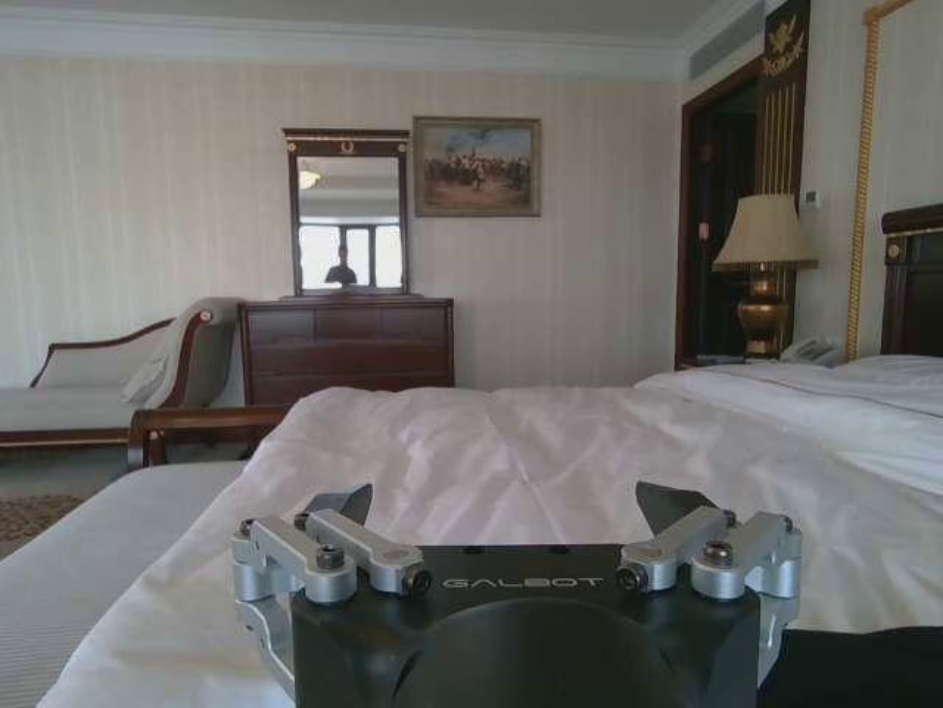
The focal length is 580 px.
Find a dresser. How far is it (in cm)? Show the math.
Pixel: (377, 342)
Edge pixels: (242, 354), (451, 340)
Size in pixels = √((451 − 242)² + (354 − 340)²) = 209 px
Real size ≈ 113.8 cm
Distance = focal length × real size ÷ size in pixels = 580 × 113.8 ÷ 209 = 315.8 cm
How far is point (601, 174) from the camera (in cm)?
380.0
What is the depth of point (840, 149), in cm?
246.3
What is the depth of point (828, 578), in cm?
62.4
